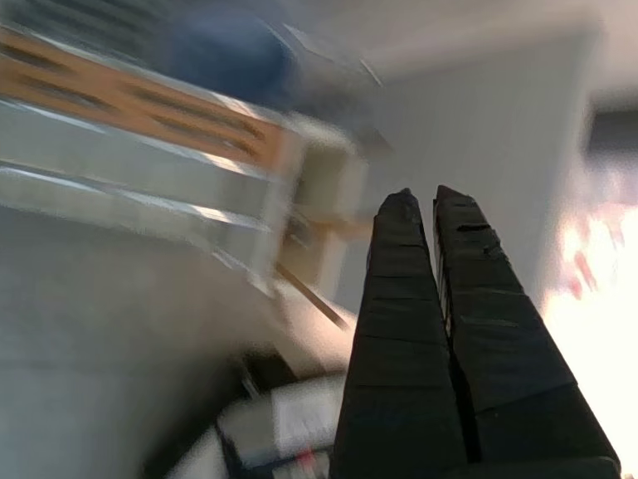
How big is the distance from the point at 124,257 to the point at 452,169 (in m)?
0.628

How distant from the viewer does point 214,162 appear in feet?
1.635

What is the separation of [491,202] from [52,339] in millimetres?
762

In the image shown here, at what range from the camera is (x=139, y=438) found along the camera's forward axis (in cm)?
100.3

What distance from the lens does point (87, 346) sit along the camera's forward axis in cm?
94.2

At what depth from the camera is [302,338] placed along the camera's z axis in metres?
1.103

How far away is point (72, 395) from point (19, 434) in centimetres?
9.1

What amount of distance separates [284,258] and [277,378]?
536 millimetres

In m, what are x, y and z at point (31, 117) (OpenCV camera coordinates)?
(-0.232, -0.099, 0.464)

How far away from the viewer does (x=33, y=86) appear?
44.7 centimetres

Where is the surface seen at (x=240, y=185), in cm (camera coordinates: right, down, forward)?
(-7.7, -5.3, 54.1)

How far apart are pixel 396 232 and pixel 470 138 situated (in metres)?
0.426

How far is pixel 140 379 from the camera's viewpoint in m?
0.987

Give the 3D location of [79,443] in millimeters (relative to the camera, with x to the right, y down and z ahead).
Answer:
(-402, 345, 963)

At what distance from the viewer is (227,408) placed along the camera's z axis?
1.062m

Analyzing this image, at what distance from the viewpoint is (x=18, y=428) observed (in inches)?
36.20

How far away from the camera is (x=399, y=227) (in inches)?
4.36

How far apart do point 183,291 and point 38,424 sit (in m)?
0.304
